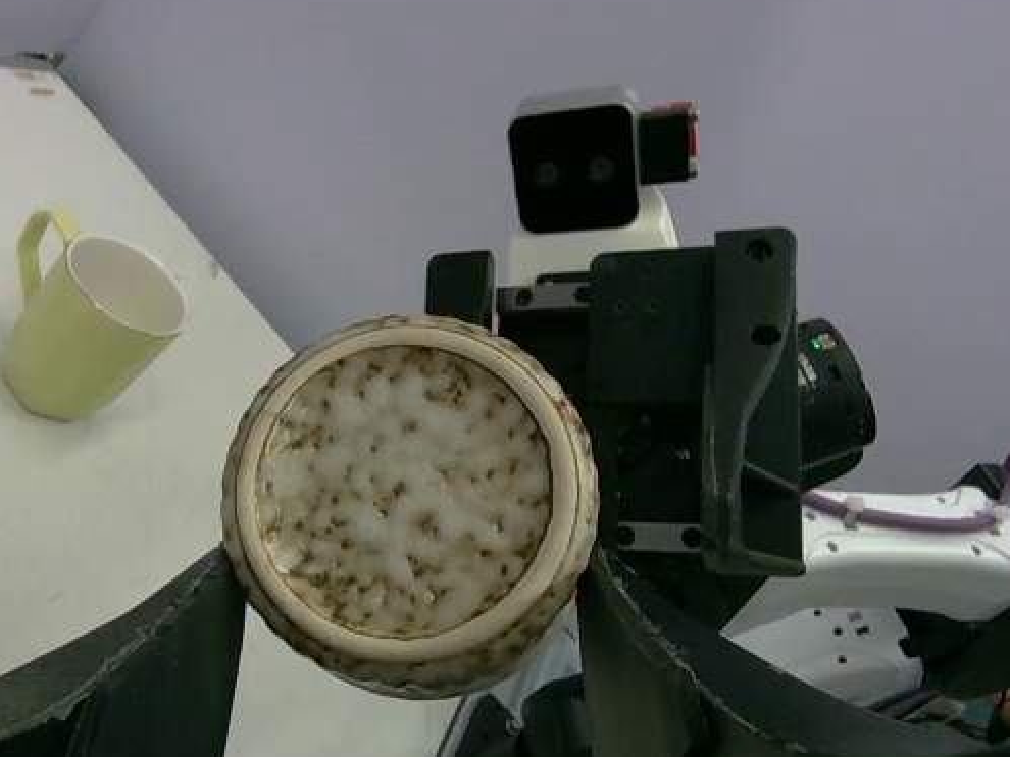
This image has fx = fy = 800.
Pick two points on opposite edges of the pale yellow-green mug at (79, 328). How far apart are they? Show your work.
Real size: about 12.6 cm
Endpoints: (38, 413), (121, 242)
Size in pixels = sqrt((121 - 38)^2 + (413 - 242)^2) = 190 px
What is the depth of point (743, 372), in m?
0.209
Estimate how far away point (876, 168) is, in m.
0.655
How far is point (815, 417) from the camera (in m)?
0.300
